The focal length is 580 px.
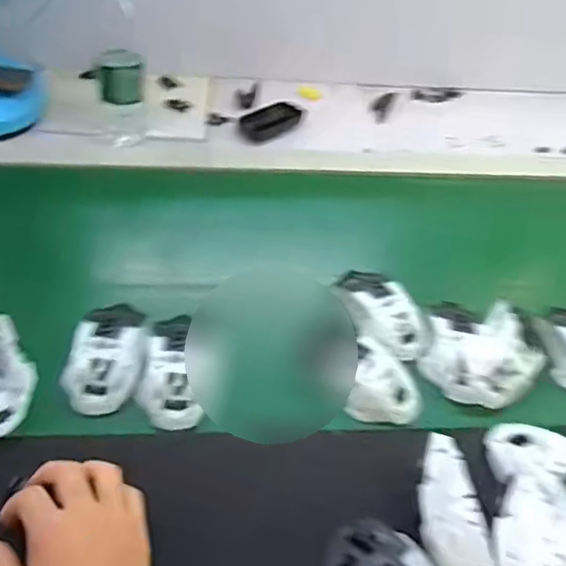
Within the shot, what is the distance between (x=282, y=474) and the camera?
0.53m

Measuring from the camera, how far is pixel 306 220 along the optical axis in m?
0.77

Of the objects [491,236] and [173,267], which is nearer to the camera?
[173,267]

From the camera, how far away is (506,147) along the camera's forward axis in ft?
3.02

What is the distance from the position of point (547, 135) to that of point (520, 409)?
561mm

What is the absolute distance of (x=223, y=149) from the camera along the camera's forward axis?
31.86 inches

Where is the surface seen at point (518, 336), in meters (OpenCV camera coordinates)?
(0.214, 0.047, 0.553)

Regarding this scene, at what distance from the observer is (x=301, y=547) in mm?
532

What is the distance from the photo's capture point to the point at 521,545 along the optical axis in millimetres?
414

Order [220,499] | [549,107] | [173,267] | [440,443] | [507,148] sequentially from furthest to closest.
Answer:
[549,107] → [507,148] → [173,267] → [220,499] → [440,443]

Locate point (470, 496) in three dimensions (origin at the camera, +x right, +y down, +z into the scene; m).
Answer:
(0.125, 0.142, 0.418)

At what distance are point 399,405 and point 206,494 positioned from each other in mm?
187

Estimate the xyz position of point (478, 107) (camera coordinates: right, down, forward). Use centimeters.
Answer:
(32.8, -29.7, 98.1)

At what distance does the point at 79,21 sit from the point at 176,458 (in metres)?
0.63

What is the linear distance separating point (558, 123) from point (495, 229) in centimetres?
30.3

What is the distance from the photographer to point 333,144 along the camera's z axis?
2.859 feet

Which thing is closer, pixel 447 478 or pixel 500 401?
pixel 447 478

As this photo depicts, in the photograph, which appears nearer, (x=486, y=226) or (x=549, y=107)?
(x=486, y=226)

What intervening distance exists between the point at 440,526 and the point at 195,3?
753 millimetres

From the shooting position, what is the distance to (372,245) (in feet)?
2.66

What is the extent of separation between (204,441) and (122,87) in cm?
48.2

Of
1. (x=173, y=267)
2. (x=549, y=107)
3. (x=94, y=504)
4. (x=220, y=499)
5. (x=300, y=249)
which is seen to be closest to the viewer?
(x=94, y=504)

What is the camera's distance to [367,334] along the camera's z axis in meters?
0.61
